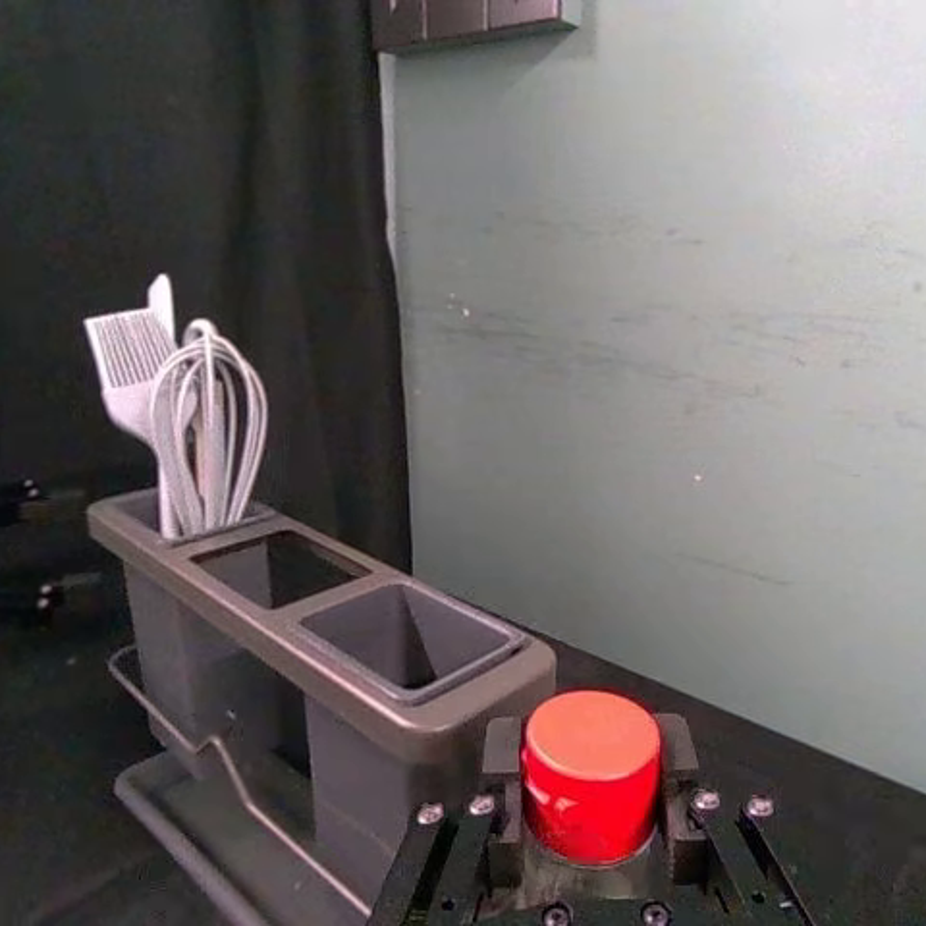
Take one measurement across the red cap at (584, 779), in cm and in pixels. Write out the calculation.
Real size ≈ 2.5 cm
Edge pixels: (523, 779), (660, 779)
Size in the image = 660 − 523 = 137 px
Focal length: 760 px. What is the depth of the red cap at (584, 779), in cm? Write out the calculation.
Depth = focal length × real size ÷ size in the image = 760 × 2.5 ÷ 137 = 13.9 cm
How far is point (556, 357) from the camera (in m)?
0.88
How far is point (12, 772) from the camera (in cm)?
40.4
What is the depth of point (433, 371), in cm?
101.1
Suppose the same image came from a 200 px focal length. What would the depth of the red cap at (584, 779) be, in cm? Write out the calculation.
Depth = focal length × real size ÷ size in the image = 200 × 2.5 ÷ 137 = 3.6 cm
